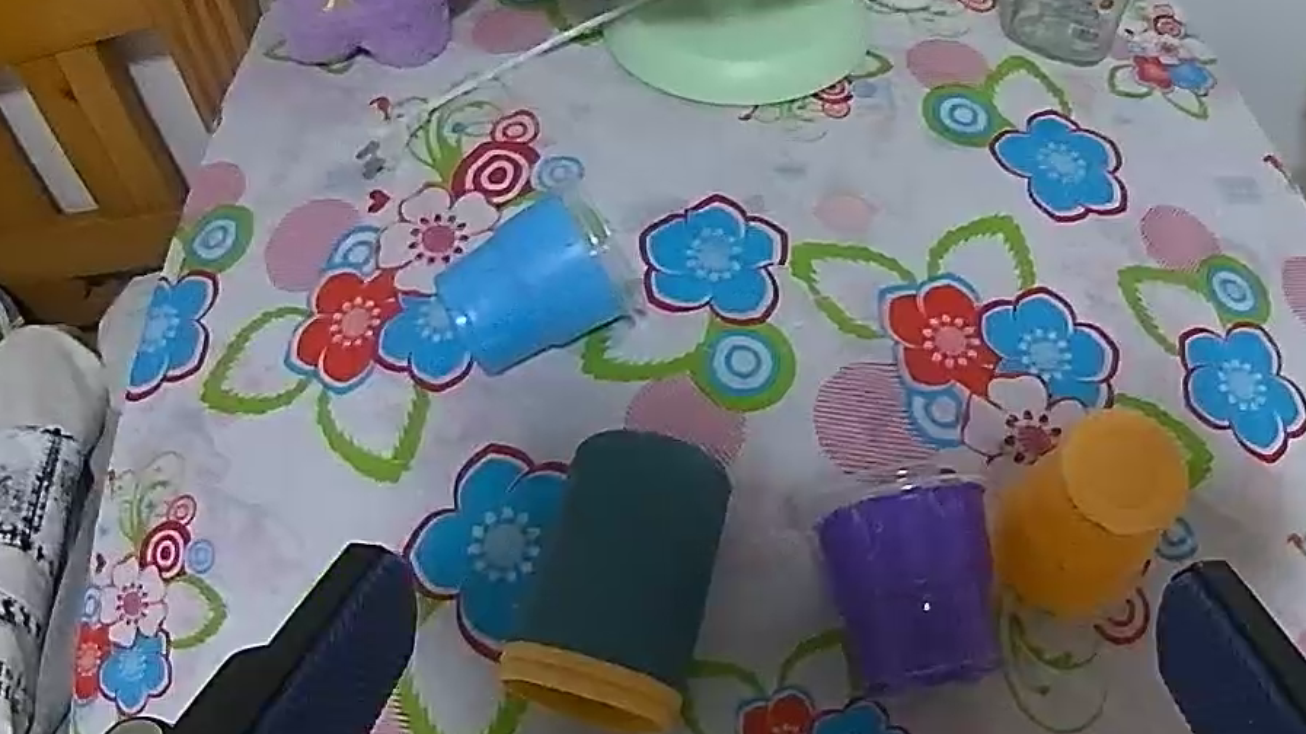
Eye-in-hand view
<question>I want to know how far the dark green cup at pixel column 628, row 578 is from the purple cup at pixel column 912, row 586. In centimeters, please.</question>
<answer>10.0 cm</answer>
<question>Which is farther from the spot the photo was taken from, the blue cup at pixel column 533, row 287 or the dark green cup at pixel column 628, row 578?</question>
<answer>The blue cup</answer>
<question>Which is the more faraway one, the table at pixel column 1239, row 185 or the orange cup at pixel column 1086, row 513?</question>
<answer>The table</answer>
